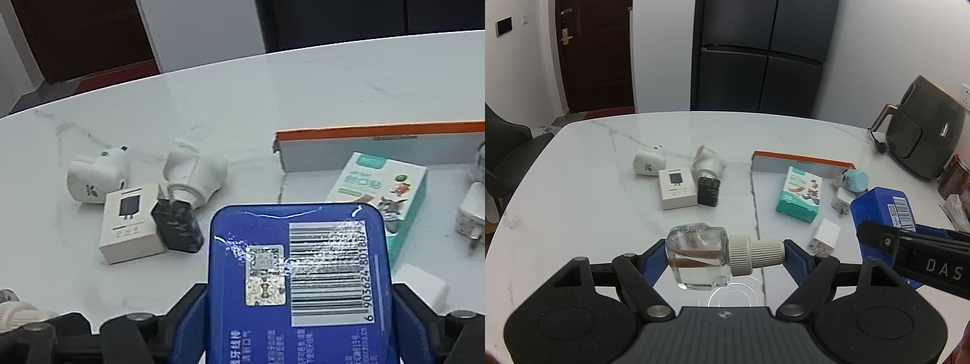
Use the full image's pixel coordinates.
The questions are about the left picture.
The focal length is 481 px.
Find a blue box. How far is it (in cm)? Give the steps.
Pixel: (304, 308)
Opposite edges: (208, 316), (392, 319)
Size in pixels = sqrt((392 - 208)^2 + (319 - 316)^2) = 184 px
Real size ≈ 4.9 cm
Depth = focal length * real size / size in pixels = 481 * 4.9 / 184 = 12.8 cm
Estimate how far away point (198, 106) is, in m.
0.62
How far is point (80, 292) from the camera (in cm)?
40.6
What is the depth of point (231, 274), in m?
0.13
